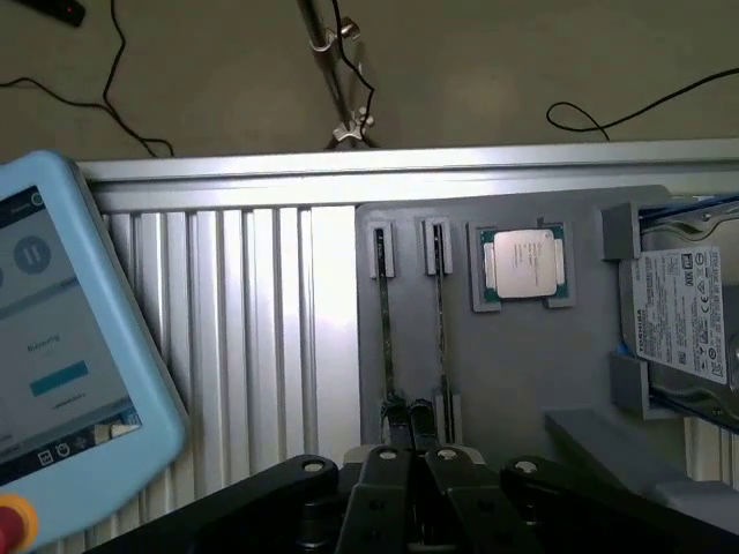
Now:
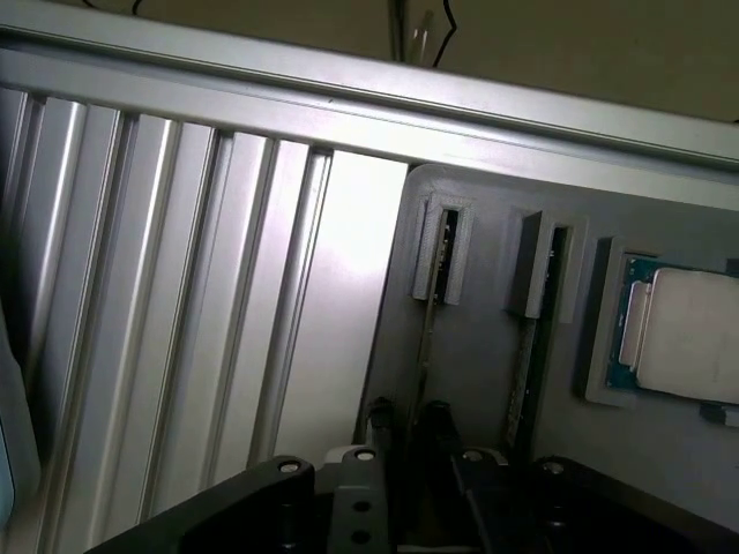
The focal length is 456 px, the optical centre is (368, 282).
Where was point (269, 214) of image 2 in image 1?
[282, 251]
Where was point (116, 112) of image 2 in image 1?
[182, 213]
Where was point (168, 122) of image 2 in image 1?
[213, 213]
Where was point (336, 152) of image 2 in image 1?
[312, 208]
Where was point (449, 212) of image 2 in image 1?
[377, 230]
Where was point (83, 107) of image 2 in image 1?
[163, 215]
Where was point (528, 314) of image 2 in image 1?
[430, 272]
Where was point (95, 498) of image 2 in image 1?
[220, 434]
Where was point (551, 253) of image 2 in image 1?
[435, 239]
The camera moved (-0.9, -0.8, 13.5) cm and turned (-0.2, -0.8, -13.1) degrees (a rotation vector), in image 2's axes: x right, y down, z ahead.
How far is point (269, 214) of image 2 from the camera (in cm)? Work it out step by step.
Same point in image 1: (282, 251)
Lens distortion: small
Without the rotation = (282, 251) rotated by (0.2, 0.8, 13.1) degrees = (298, 232)
Shift in x = 298 - 269 = 29 px
Pixels from centre = 298 - 368 = -70 px
Depth = (focal length * move right - pixels from centre * move ahead) / shift = (456 * (-0.9) - (-70) * 13.5) / 29 = (-410.4 - (-945)) / 29 = 534.6 / 29 = 18.4 cm
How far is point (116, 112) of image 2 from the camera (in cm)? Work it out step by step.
Same point in image 1: (182, 213)
Lens distortion: small
Without the rotation = (182, 213) rotated by (0.2, 0.8, 13.1) degrees = (210, 172)
Shift in x = 210 - 116 = 94 px
Pixels from centre = 210 - 368 = -158 px
Depth = (focal length * move right - pixels from centre * move ahead) / shift = (456 * (-0.9) - (-158) * 13.5) / 94 = (-410.4 - (-2133)) / 94 = 1722.6 / 94 = 18.3 cm
